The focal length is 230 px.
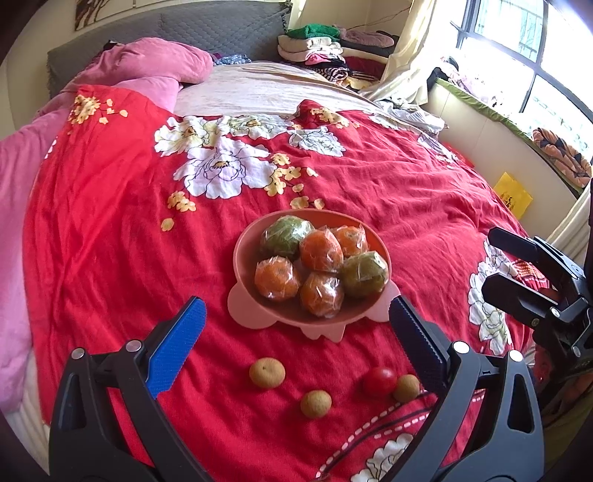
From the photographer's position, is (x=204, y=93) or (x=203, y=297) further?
(x=204, y=93)

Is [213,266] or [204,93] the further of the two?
[204,93]

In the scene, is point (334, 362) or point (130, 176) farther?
point (130, 176)

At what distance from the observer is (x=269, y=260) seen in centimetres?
19.8

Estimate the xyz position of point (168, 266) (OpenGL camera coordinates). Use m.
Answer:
(-0.123, -0.028, -0.195)

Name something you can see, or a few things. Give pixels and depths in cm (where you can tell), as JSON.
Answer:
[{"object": "red flowered bedspread", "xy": [111, 241], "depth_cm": 20.5}, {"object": "red tomato", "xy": [379, 381], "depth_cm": 15.2}, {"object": "salmon-pink bowl", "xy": [244, 256], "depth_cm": 21.7}, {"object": "window ledge", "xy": [500, 118]}]

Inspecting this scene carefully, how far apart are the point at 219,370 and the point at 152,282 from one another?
102mm

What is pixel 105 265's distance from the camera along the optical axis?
186 millimetres

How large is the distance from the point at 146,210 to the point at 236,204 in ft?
0.39

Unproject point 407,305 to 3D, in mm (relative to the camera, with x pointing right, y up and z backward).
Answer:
(53, -32, -96)

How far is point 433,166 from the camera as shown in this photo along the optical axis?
0.42m

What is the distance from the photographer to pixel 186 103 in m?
0.57

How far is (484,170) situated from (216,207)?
186.7 centimetres

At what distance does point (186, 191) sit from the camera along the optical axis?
0.26 m

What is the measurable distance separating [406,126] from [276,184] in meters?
0.48

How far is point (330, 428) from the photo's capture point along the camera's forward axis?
13.2 cm

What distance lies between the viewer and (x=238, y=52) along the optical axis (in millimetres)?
1355

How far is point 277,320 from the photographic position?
179mm
